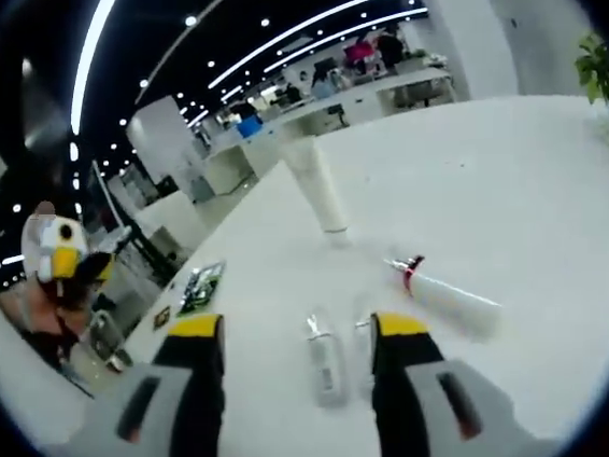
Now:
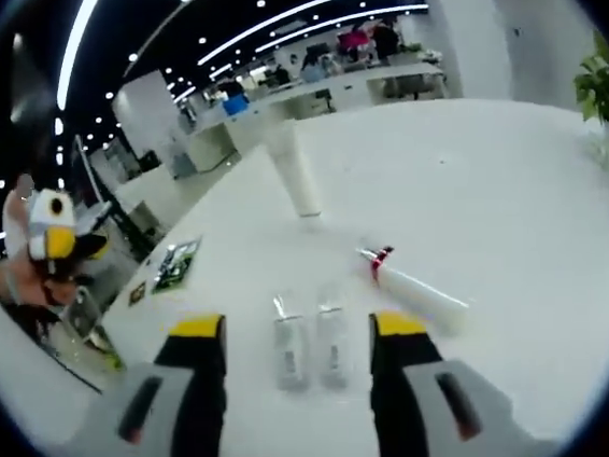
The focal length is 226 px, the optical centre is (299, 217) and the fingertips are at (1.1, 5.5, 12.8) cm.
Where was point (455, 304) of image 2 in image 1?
[489, 307]
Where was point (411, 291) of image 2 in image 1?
[445, 298]
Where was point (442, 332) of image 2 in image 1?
[476, 336]
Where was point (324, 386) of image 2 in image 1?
[363, 400]
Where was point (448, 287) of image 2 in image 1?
[480, 290]
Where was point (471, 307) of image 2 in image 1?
[505, 309]
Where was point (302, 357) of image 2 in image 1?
[340, 373]
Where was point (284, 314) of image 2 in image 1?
[318, 331]
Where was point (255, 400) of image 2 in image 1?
[293, 415]
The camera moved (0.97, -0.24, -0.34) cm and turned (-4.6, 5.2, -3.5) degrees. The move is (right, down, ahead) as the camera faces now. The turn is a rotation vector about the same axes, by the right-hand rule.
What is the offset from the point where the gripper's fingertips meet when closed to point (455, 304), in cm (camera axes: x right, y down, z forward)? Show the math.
Match in image 1: (489, 307)
Lens distortion: too large to triangulate
Depth by eye ≈ 17.5 cm
Right of the camera ≈ 15.8 cm
Down from the camera ≈ 8.8 cm
From the fingertips = (right, down, depth) - fingertips = (15.8, 8.8, 17.5) - (1.1, 5.5, 12.8) = (14.7, 3.3, 4.7) cm
If I closed now, would that point be between the fingertips? no
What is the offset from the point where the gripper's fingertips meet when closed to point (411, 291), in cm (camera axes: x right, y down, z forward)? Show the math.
Match in image 1: (445, 298)
Lens distortion: too large to triangulate
Depth by eye ≈ 21.8 cm
Right of the camera ≈ 12.4 cm
Down from the camera ≈ 8.2 cm
From the fingertips = (right, down, depth) - fingertips = (12.4, 8.2, 21.8) - (1.1, 5.5, 12.8) = (11.3, 2.7, 9.0) cm
If I closed now, would that point be between the fingertips? no
